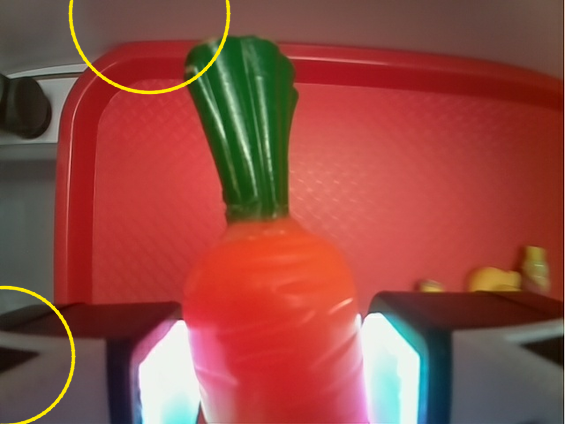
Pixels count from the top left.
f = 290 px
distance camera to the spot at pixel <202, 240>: 0.189 m
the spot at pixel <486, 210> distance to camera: 0.191 m
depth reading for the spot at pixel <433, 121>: 0.188 m
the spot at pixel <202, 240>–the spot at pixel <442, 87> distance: 0.187 m
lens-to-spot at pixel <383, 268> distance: 0.191 m
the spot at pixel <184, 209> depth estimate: 0.188 m
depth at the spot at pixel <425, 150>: 0.188 m
